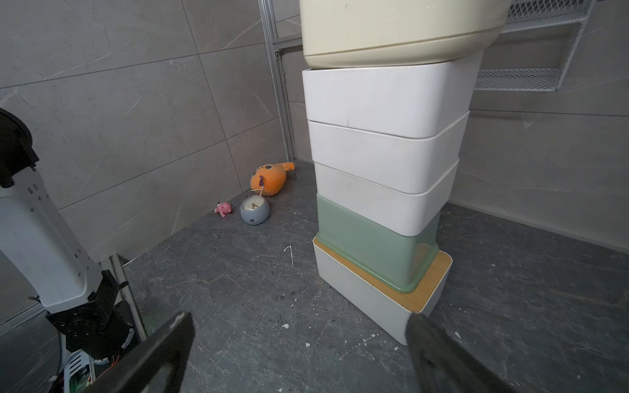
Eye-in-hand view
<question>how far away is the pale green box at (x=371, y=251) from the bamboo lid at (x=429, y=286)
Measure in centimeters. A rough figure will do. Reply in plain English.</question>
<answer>From the bamboo lid at (x=429, y=286) to the pale green box at (x=371, y=251) it is 10cm.</answer>
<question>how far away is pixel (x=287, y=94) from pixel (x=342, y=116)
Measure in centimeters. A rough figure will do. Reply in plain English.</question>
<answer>From pixel (x=342, y=116) to pixel (x=287, y=94) it is 72cm.</answer>
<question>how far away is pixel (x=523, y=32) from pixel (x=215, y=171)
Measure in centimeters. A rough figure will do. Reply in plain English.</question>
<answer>From pixel (x=215, y=171) to pixel (x=523, y=32) it is 86cm.</answer>
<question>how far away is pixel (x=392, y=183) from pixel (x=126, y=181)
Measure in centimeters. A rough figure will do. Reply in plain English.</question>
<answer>From pixel (x=126, y=181) to pixel (x=392, y=183) it is 71cm.</answer>
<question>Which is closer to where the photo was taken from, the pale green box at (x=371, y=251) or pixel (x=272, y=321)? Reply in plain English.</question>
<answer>Depth-wise, of the pale green box at (x=371, y=251) and pixel (x=272, y=321), the nearer is the pale green box at (x=371, y=251).</answer>
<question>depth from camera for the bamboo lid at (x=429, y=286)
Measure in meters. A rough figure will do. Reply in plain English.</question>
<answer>The distance from the camera to the bamboo lid at (x=429, y=286) is 0.33m.</answer>
